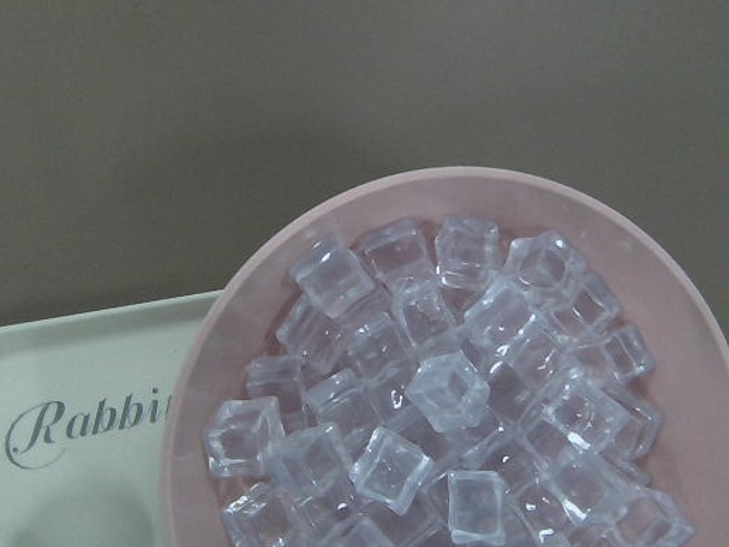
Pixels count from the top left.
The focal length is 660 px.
Measured from the camera, the closer of the surface at (116, 72) and the surface at (321, 330) is the surface at (321, 330).
From the surface at (475, 175) to the surface at (177, 69) it is 169 mm.
The surface at (177, 69) has a depth from the camera of 314 mm.
